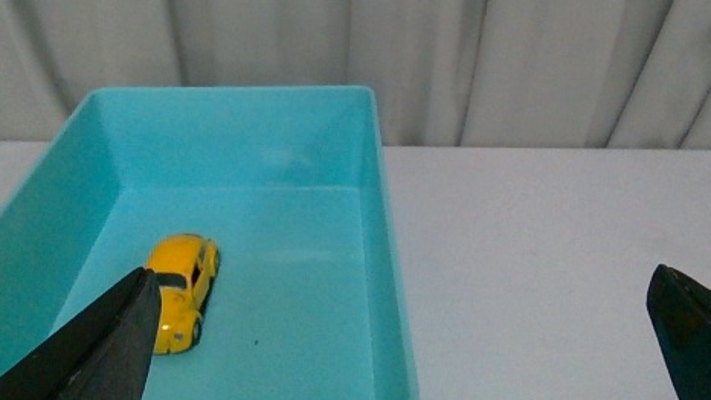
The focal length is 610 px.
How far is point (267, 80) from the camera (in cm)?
54.1
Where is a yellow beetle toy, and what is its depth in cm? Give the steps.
Location: (183, 290)
Edge pixels: (182, 234), (182, 351)
Apparent span = 351 - 234 = 117 px
True span: about 7.7 cm
Depth = focal length * true span / apparent span = 610 * 7.7 / 117 = 40.1 cm
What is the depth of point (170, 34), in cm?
52.5
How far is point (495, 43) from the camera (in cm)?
52.0
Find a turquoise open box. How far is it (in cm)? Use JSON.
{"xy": [394, 275], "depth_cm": 29.9}
